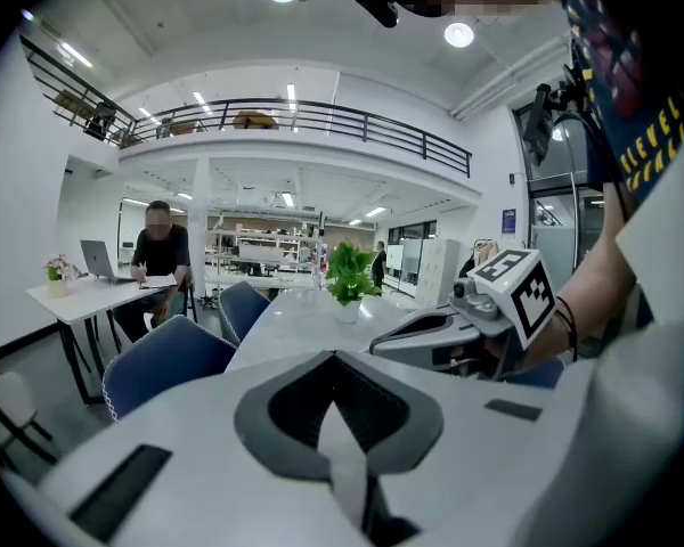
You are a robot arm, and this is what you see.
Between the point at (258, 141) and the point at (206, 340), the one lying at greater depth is the point at (258, 141).
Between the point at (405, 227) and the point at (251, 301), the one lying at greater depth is the point at (405, 227).
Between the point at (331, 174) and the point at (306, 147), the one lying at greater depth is the point at (331, 174).
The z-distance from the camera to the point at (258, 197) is 2.4m.
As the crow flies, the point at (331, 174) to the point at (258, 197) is 1.7m.
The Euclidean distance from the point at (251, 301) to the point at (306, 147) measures 2.6m.
